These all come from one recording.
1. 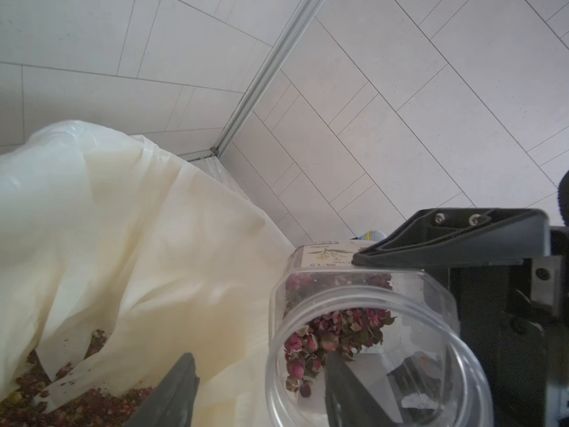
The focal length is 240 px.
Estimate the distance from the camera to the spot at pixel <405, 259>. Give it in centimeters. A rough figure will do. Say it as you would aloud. Thirteen centimetres
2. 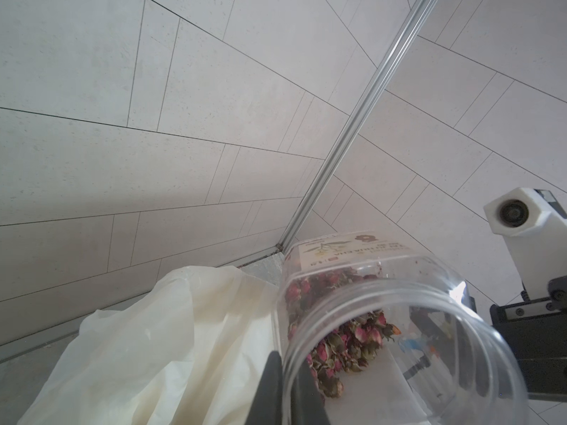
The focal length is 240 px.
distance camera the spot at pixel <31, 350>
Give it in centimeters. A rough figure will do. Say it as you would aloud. Thirty-five centimetres
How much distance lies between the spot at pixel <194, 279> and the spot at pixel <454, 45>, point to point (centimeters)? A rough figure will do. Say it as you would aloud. Seventy-two centimetres
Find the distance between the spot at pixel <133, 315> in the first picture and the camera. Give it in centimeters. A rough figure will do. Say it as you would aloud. Twenty-seven centimetres
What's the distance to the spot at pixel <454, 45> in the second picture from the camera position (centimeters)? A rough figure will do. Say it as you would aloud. Fifty-six centimetres
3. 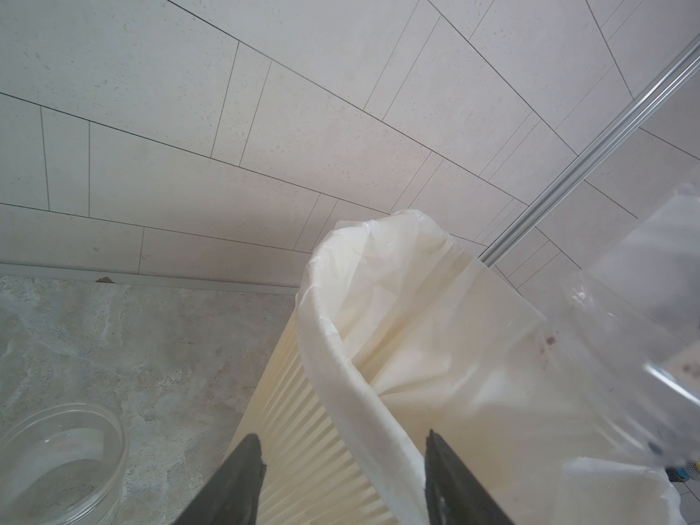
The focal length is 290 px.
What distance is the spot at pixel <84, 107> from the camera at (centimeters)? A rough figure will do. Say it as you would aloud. Thirty-two centimetres
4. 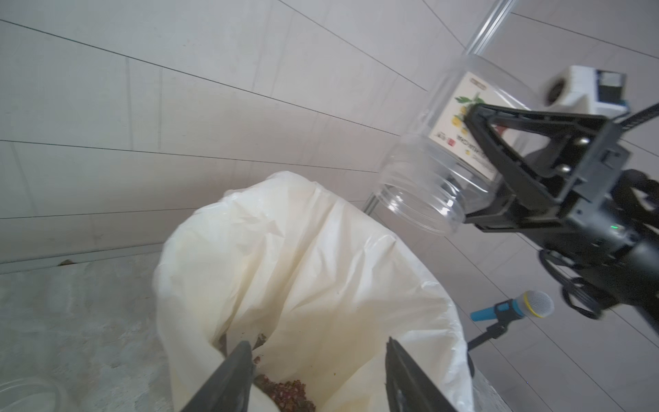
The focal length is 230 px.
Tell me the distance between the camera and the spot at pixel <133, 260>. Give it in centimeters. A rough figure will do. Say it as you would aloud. Forty-four centimetres
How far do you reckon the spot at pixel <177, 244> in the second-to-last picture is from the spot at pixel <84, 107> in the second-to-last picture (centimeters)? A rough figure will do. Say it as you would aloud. Nineteen centimetres
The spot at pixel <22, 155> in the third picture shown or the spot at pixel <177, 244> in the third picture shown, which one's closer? The spot at pixel <22, 155> in the third picture shown
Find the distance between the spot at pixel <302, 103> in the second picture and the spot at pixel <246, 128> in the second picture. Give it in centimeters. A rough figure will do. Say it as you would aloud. Fourteen centimetres
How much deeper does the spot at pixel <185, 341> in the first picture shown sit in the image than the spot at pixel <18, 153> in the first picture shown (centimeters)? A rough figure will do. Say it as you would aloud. Eighteen centimetres
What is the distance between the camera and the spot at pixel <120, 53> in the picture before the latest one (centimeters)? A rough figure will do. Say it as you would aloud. Thirty centimetres
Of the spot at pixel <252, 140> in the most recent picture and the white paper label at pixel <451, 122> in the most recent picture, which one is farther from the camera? The spot at pixel <252, 140> in the most recent picture
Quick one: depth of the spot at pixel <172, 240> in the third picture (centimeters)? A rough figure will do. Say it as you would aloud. Forty-five centimetres
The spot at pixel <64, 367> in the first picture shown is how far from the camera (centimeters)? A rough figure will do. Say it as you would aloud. Twenty-six centimetres
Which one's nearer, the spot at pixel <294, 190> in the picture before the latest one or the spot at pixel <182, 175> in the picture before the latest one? The spot at pixel <182, 175> in the picture before the latest one
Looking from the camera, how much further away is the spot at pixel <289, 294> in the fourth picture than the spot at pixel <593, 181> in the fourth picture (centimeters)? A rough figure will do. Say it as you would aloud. Nineteen centimetres
